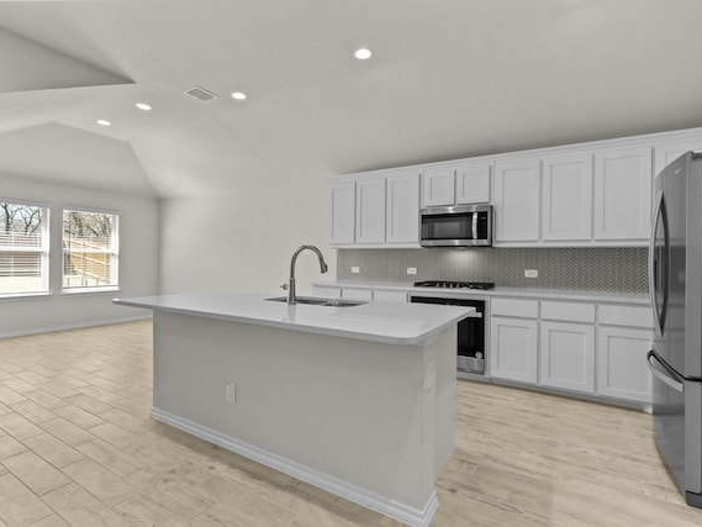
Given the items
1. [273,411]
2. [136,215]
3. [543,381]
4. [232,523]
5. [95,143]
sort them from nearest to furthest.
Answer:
[232,523]
[273,411]
[543,381]
[95,143]
[136,215]

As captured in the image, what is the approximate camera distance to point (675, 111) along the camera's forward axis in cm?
317

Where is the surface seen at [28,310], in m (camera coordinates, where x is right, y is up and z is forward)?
(-4.84, -0.70, 5.84)

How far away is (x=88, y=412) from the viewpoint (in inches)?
117

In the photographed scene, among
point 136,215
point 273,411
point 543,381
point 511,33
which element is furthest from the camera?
point 136,215

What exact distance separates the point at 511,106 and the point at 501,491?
302 centimetres

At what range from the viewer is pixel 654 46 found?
2.65 meters

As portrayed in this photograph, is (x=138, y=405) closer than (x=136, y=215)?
Yes

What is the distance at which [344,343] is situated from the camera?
1.99 meters

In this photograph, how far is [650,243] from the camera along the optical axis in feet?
8.09

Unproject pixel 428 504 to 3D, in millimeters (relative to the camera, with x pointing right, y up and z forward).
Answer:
(365, -1129, 1831)

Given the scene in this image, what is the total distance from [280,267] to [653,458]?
16.2 ft

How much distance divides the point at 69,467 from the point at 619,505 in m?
2.95

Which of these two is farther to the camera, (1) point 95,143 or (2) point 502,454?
(1) point 95,143

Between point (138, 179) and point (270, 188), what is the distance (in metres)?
2.53

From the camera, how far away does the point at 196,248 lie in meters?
7.19

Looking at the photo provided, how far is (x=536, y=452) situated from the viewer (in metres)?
2.45

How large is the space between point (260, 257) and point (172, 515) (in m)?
4.80

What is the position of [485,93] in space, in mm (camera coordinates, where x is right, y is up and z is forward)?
(1159, 1468, 3365)

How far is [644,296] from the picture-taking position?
3274 mm

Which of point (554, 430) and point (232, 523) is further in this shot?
point (554, 430)

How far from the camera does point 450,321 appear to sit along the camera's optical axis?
1.96m

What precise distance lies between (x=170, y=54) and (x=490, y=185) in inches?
123
